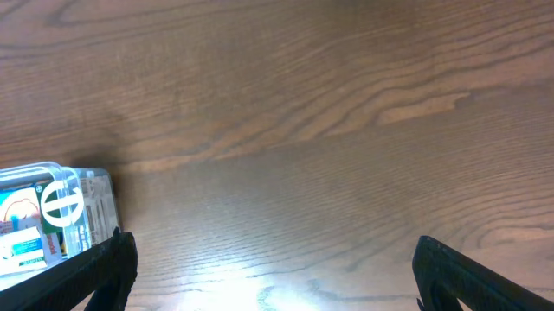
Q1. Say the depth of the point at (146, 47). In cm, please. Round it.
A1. Around 39 centimeters.

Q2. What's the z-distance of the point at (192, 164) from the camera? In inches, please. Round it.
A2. Around 15 inches.

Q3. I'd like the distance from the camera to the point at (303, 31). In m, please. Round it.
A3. Around 0.37 meters.

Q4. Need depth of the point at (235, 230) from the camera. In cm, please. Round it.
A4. Around 38 centimeters.

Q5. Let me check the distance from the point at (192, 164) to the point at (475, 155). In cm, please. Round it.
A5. Around 37 centimeters.

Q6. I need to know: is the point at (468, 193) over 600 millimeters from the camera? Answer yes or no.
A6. No.

